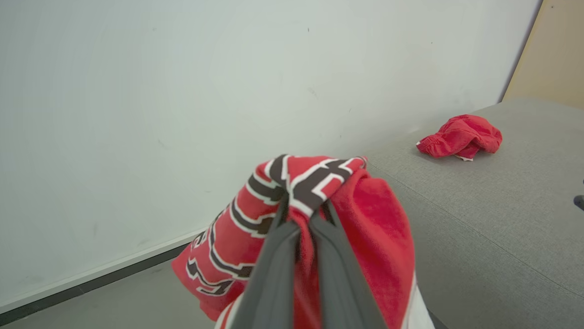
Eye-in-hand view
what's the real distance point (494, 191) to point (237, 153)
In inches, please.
24.4
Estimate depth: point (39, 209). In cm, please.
51.9
